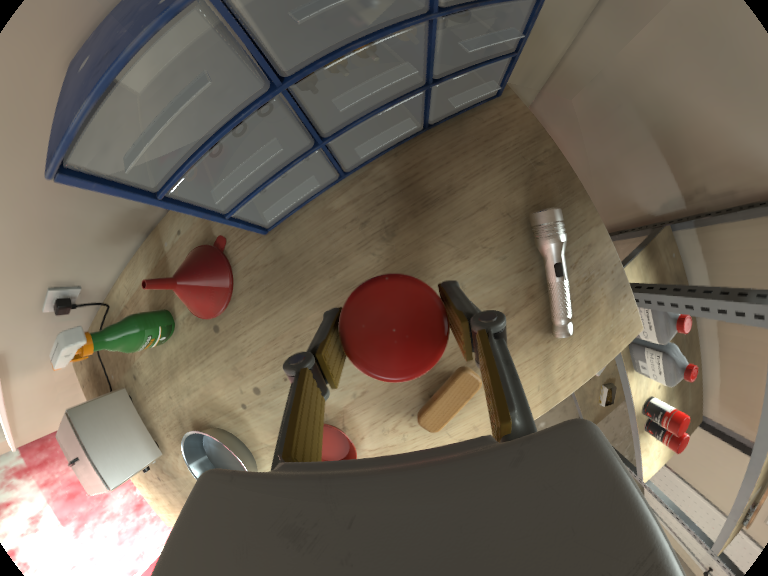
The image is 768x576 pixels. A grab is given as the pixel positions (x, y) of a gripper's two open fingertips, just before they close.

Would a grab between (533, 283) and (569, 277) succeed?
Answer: Yes

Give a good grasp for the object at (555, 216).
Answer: [[528, 273], [571, 273]]

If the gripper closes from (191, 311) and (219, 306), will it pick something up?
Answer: No

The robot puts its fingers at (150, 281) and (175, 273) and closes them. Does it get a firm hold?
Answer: Yes

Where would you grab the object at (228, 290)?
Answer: [[164, 305], [167, 262]]

